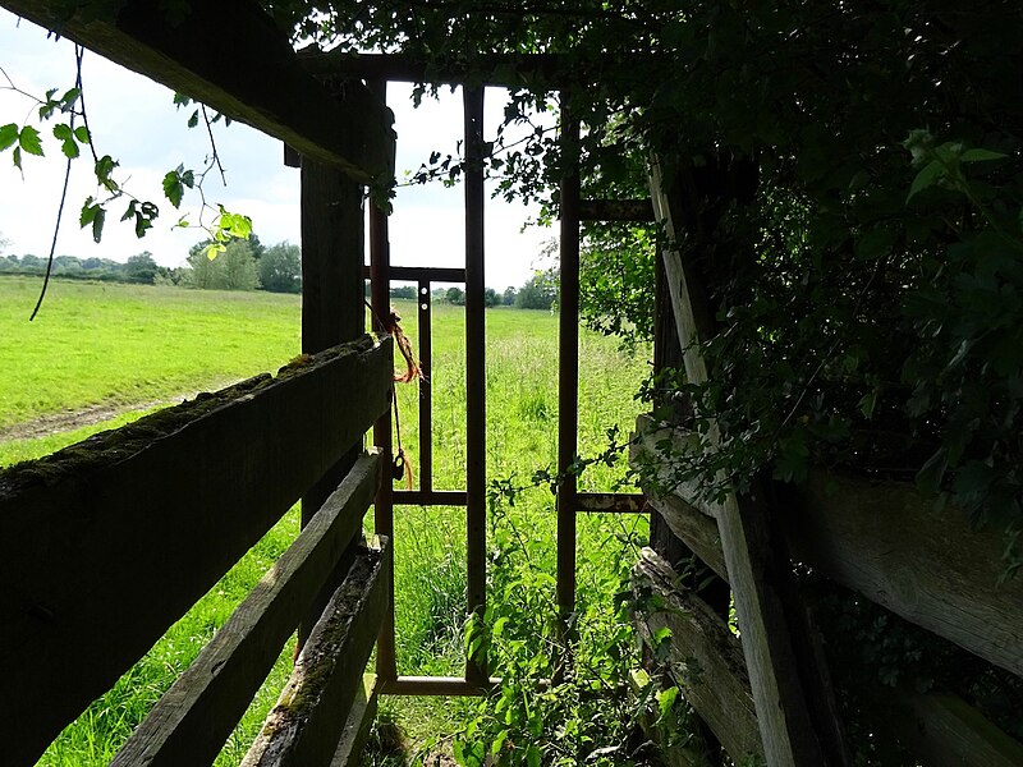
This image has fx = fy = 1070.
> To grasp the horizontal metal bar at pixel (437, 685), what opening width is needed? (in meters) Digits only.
0.06
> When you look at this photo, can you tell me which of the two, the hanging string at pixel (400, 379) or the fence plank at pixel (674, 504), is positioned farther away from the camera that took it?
hanging string
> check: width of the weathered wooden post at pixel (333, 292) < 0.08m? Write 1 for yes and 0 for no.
0
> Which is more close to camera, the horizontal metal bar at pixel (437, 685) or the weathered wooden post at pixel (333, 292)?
weathered wooden post
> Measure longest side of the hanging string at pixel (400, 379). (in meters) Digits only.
0.59
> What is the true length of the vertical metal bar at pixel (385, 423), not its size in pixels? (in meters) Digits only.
1.94
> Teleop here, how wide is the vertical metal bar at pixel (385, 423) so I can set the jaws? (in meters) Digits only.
0.06
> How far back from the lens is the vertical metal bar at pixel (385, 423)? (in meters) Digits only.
3.40
